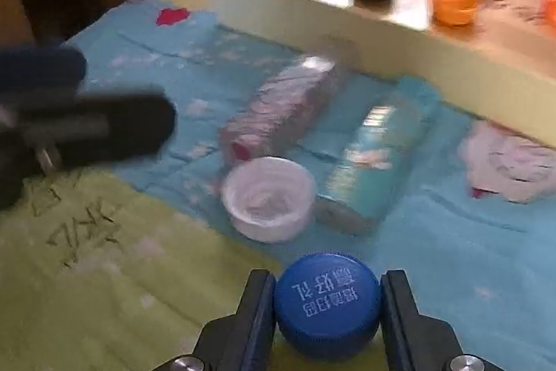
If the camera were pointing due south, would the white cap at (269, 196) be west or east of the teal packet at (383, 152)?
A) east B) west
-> A
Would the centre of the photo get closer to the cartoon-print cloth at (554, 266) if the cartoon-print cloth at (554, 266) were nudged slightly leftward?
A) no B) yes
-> B
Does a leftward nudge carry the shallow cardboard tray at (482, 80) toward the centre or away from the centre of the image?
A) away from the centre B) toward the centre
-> B
